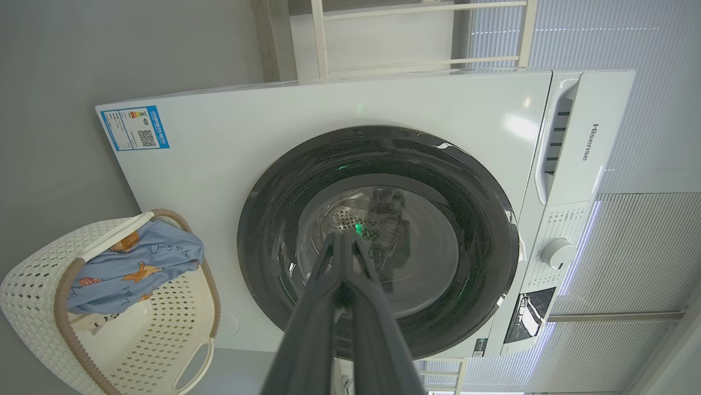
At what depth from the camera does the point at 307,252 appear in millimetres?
510

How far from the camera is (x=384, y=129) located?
13.96 inches

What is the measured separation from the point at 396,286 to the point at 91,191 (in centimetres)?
55.0

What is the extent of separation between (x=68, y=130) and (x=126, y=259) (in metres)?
0.218

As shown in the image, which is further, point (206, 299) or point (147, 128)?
point (206, 299)

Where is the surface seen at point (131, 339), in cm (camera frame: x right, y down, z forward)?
(-39.2, 26.6, 46.5)

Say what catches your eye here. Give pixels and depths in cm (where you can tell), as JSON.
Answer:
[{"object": "basket", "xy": [33, 286]}, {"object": "washing machine door", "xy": [482, 231], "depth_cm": 41.3}, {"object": "light blue garment", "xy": [136, 269], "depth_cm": 35.2}]

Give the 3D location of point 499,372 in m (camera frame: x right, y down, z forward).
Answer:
(0.886, 1.068, 1.550)

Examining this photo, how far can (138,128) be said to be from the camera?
40.2 centimetres

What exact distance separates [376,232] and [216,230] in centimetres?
28.8

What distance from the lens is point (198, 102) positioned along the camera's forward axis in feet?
1.237

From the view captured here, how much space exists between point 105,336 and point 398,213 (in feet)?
1.739

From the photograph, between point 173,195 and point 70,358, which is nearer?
point 70,358

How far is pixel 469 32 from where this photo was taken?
871mm

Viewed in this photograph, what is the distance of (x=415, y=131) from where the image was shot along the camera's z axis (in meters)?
0.352

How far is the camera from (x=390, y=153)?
374mm

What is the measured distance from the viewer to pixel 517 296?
514mm

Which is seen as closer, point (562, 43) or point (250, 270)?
point (250, 270)
